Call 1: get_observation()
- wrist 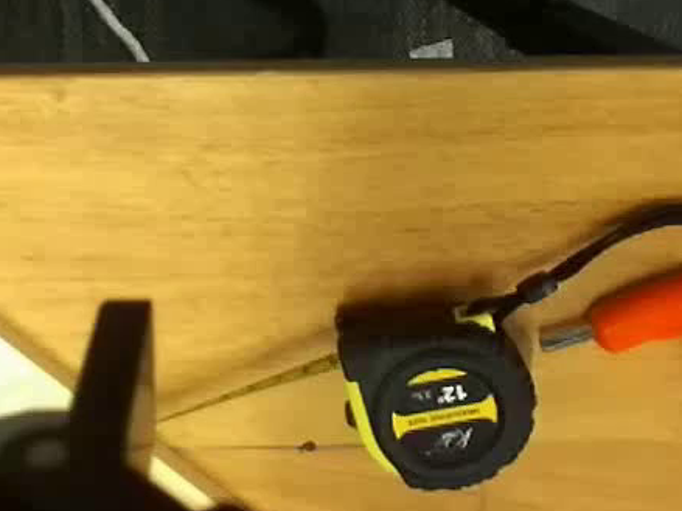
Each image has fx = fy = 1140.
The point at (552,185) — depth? It's 40.6 cm away.
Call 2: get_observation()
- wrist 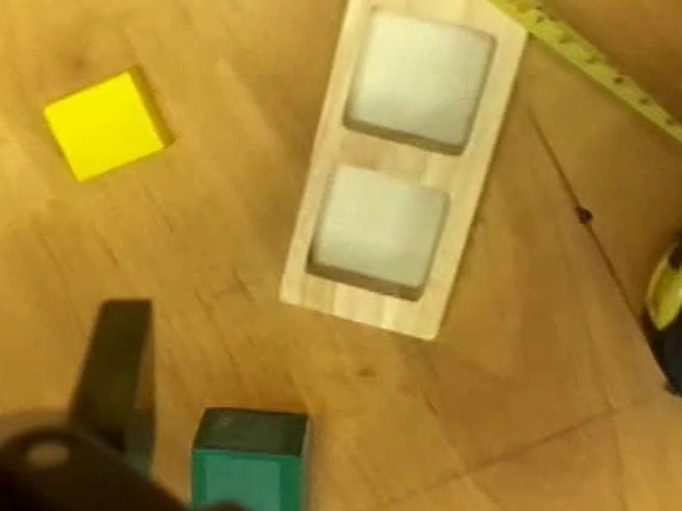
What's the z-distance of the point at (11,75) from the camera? Approximately 36.3 cm.
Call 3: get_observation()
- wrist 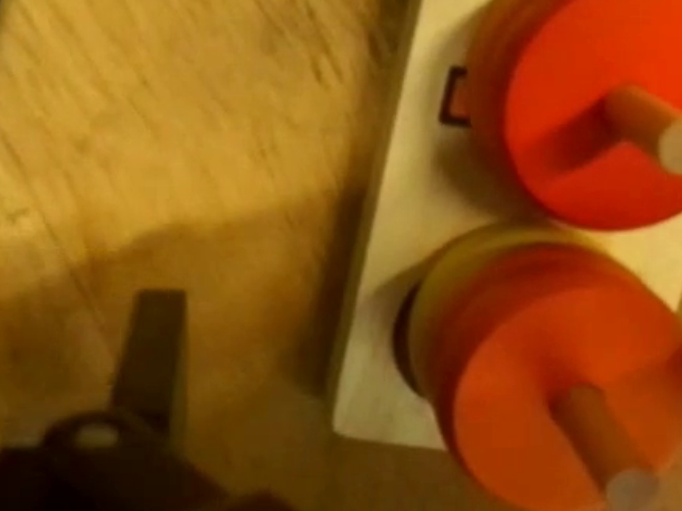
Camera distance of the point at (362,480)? Its depth is about 20.9 cm.
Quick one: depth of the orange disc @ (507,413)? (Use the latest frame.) 15.9 cm.
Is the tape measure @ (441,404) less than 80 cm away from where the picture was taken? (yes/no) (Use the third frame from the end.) yes
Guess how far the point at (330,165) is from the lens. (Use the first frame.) It's 39.4 cm away.
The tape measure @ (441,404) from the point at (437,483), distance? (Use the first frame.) Somewhere around 2.9 cm.
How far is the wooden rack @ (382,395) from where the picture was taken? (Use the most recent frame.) It's 18.9 cm away.
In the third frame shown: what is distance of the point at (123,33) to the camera Estimated at 17.5 cm.
